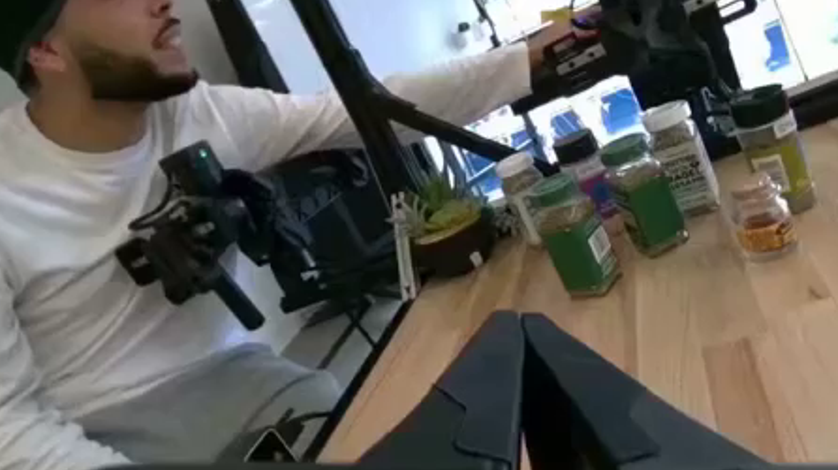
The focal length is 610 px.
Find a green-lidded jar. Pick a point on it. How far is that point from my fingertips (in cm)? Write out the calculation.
Where the fingertips would meet: pixel (521, 334), depth: about 10.9 cm
Green-lidded jar: pixel (574, 235), depth: about 51.9 cm
Ahead = object depth - fingertip depth = 51.9 - 10.9 = 41.0 cm
Right of the fingertips: about 8.5 cm
Down from the fingertips: about -1.4 cm
Straight-line distance = sqrt(ahead^2 + right^2 + down^2) = sqrt(41.0^2 + 8.5^2 + (-1.4)^2) = 41.9 cm
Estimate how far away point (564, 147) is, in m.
0.63
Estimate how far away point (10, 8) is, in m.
0.57
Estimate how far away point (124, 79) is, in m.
0.64
